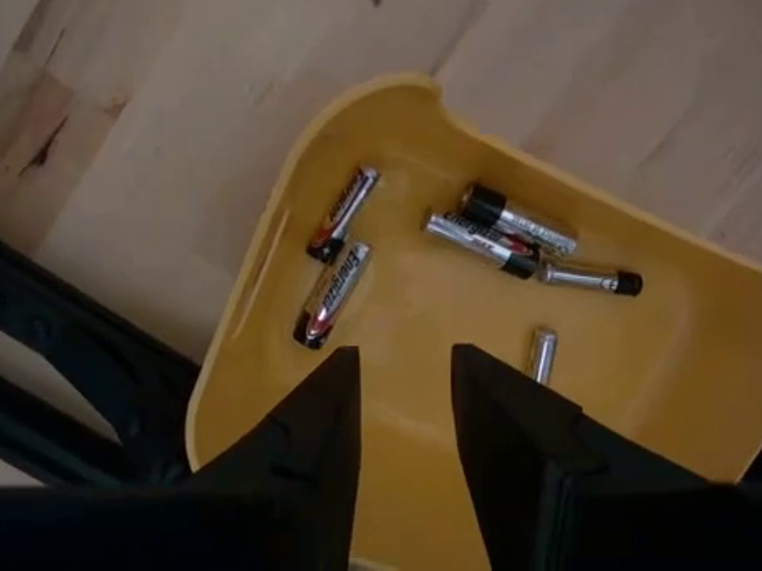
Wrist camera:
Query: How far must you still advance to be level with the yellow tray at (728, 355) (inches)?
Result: 4 in or so.
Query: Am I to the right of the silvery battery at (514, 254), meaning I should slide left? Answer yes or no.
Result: no
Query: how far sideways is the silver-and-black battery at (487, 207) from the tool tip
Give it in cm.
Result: About 4 cm to the right, I think.
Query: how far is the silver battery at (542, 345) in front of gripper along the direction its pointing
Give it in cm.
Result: About 12 cm along the axis.
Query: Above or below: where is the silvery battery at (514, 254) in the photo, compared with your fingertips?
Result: In the photo, the silvery battery at (514, 254) is above the fingertips.
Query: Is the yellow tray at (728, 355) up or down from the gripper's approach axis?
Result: In the gripper frame, the vertical direction toward the yellow tray at (728, 355) is down.
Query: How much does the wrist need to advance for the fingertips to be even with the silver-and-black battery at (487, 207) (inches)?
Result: That'd be 4 in.
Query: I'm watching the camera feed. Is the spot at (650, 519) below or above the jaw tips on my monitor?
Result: The spot at (650, 519) appears below the jaw tips in the camera image.
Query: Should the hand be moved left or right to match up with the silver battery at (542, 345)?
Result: Looks like right.
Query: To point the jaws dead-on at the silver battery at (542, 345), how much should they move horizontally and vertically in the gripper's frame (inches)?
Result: You'd move 3 in to the right and 2 in down.
